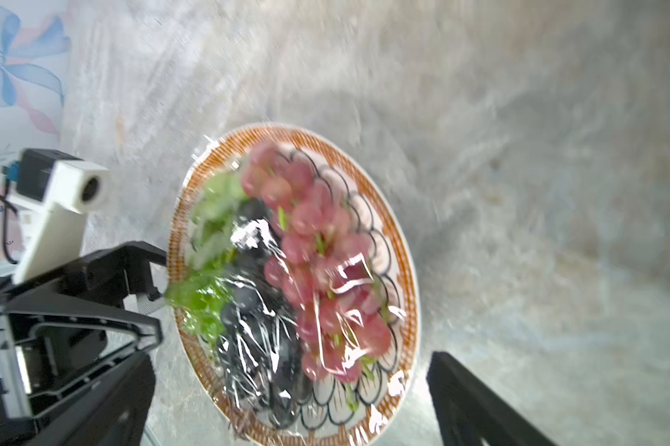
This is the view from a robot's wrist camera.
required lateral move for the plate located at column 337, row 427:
right
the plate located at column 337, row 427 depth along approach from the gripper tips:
1.3 inches
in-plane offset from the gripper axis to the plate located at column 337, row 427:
0.9 inches right and 3.9 inches down
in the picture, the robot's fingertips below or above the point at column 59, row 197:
below
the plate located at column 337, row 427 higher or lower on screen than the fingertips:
lower
